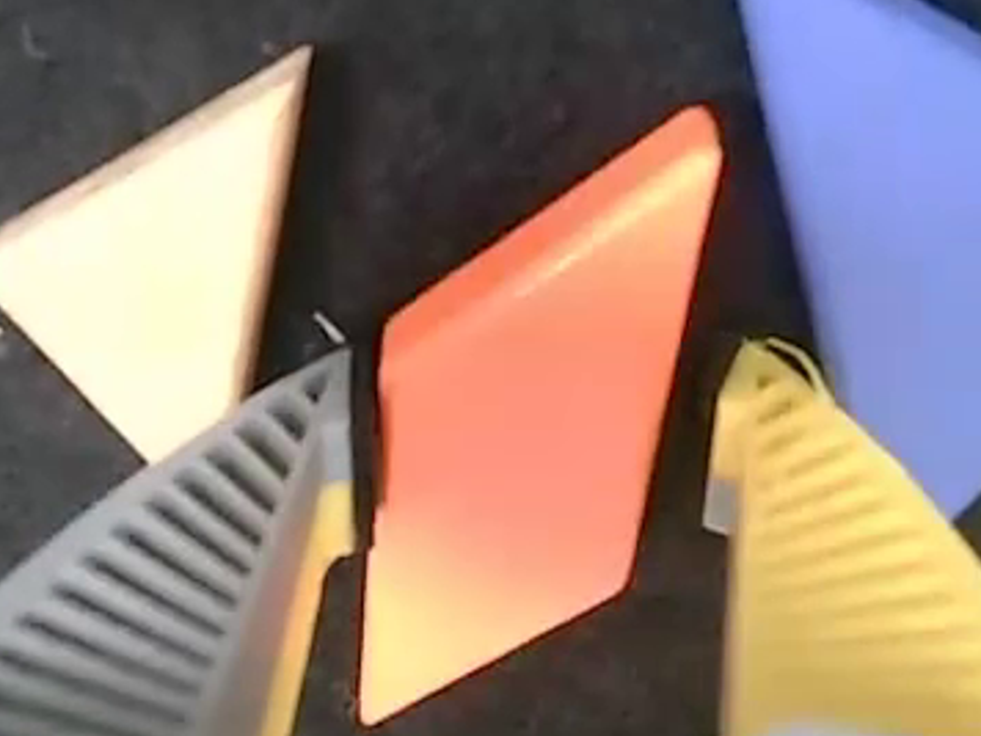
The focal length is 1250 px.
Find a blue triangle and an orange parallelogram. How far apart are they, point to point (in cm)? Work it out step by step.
Blue triangle: at (943, 230), depth ≈ 9.6 cm
Orange parallelogram: at (533, 409), depth ≈ 10.7 cm
Gap in the image plane ≈ 3.4 cm
Depth gap = 10.7 − 9.6 = 1.1 cm
Distance = √(gap in the image plane² + depth gap²) = √(3.4² + 1.1²) = 3.6 cm
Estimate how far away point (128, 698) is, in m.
0.082
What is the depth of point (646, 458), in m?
0.109
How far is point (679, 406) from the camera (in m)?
0.113
